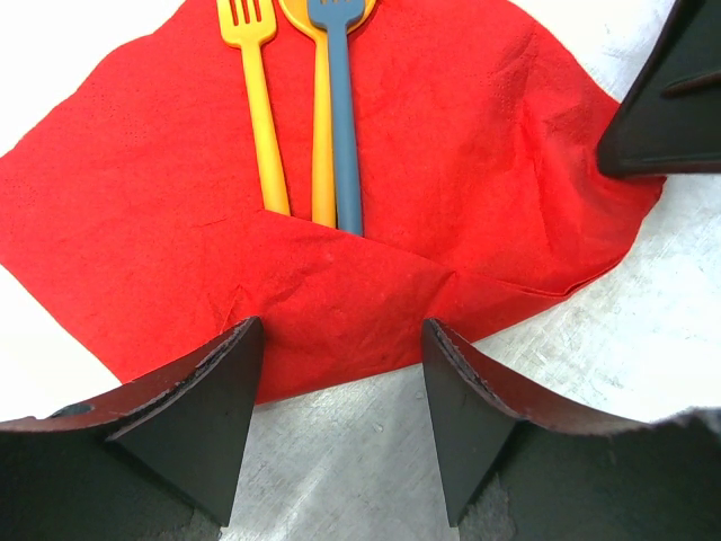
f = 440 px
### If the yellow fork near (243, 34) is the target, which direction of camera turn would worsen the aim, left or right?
right

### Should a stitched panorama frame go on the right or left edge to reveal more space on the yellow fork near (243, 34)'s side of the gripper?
left

